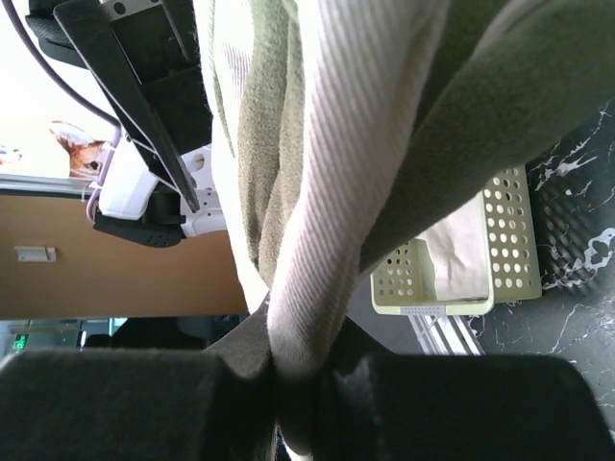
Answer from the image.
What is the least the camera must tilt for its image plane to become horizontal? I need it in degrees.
68 degrees
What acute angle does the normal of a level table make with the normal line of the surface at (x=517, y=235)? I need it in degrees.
87 degrees
